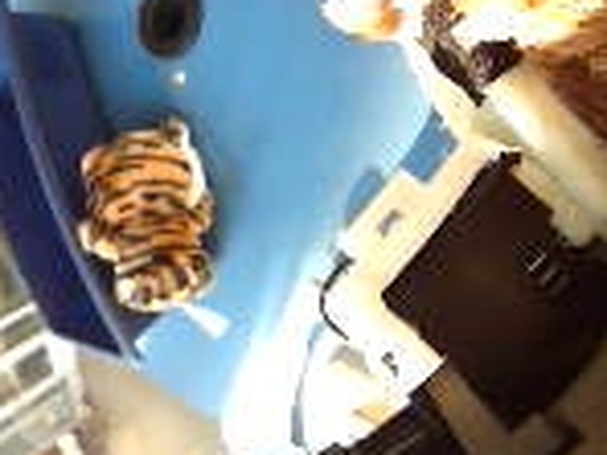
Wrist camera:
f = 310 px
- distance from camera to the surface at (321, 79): 196 millimetres.
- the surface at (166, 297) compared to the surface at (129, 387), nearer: The surface at (166, 297).
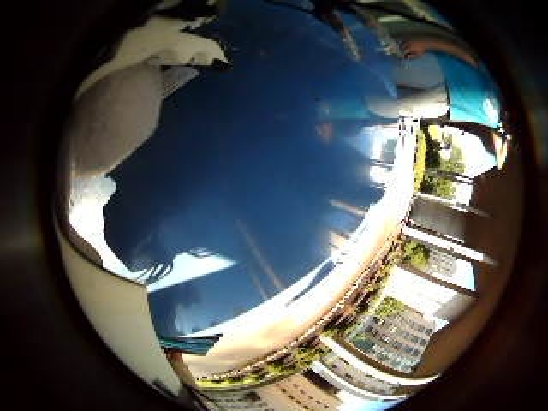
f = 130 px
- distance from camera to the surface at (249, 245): 102 millimetres.
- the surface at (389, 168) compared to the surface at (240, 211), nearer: The surface at (240, 211).
